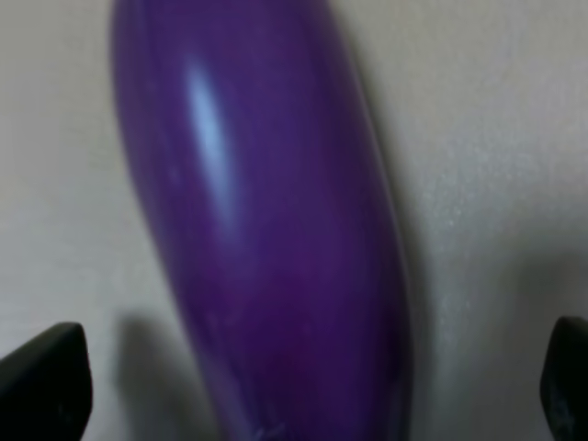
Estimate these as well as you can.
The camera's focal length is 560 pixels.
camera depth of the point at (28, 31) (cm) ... 12
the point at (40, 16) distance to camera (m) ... 0.12
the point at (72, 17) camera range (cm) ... 12
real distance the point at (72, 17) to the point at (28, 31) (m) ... 0.01
